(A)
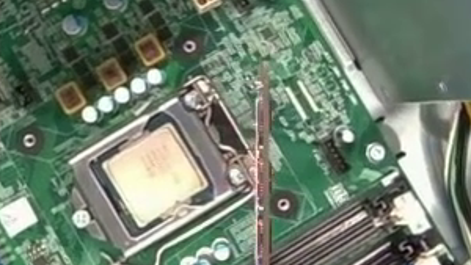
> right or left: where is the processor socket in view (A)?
left
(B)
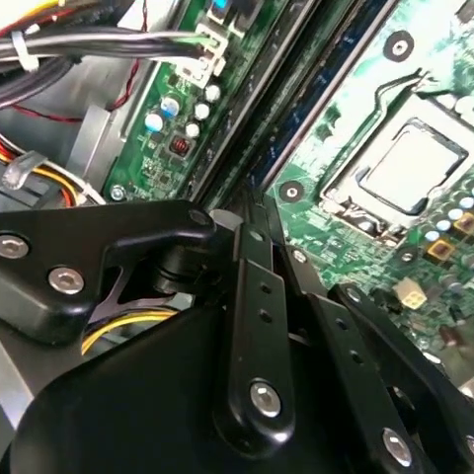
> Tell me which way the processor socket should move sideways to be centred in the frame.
left
